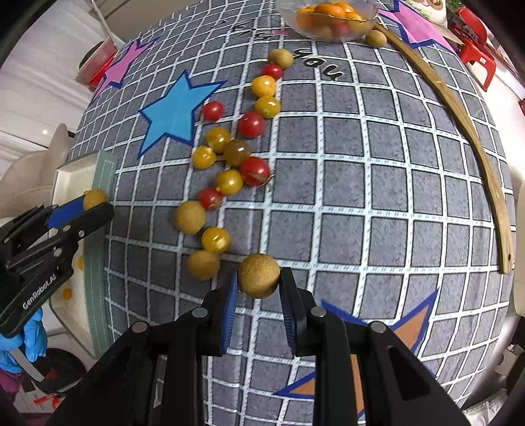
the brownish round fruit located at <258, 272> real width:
2.2 centimeters
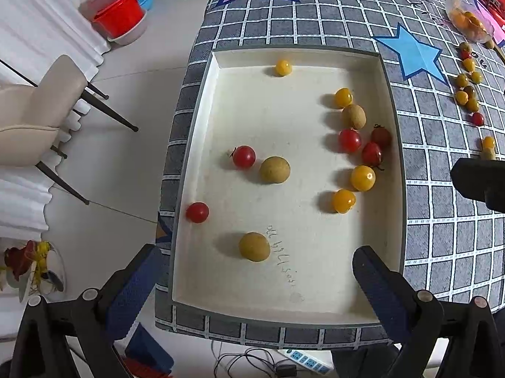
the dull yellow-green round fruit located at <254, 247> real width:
2.7 centimeters
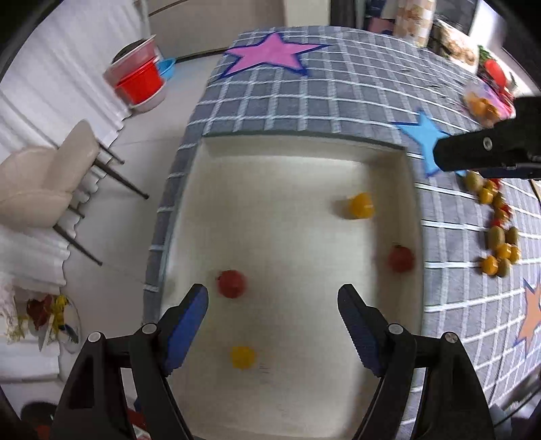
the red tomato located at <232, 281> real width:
2.1 centimeters
